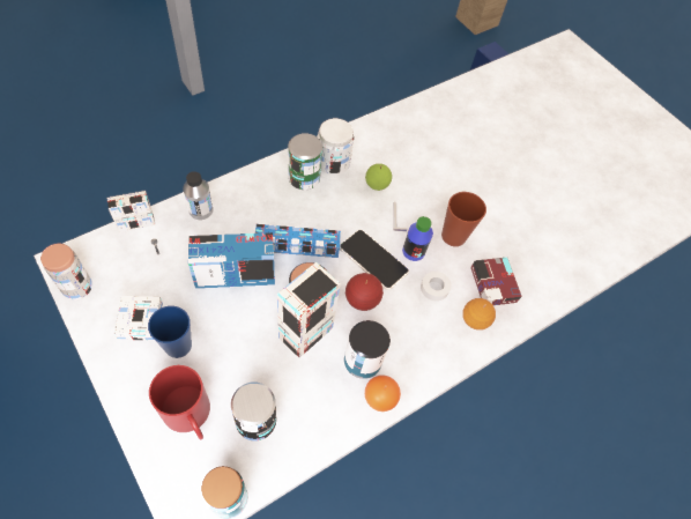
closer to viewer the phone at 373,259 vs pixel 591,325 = The phone at 373,259.
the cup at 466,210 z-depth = 122 centimeters.
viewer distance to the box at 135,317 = 105 centimeters.
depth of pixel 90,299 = 109 centimeters.
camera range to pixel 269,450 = 97 centimeters.
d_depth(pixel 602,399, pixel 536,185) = 73 centimeters.
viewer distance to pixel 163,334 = 104 centimeters.
